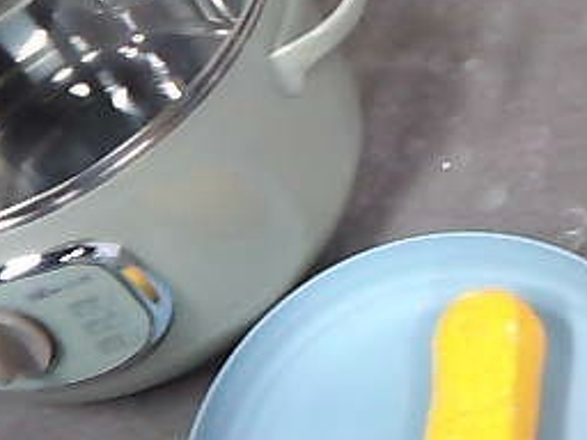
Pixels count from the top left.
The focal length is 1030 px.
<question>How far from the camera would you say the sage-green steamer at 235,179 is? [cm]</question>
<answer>40.8 cm</answer>
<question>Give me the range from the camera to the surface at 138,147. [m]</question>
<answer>0.377 m</answer>
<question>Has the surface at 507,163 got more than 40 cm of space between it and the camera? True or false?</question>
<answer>true</answer>
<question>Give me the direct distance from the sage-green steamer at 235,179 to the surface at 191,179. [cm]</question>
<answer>2.1 cm</answer>
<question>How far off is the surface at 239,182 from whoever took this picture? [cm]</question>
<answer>41.1 cm</answer>
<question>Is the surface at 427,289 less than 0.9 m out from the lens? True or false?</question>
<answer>true</answer>
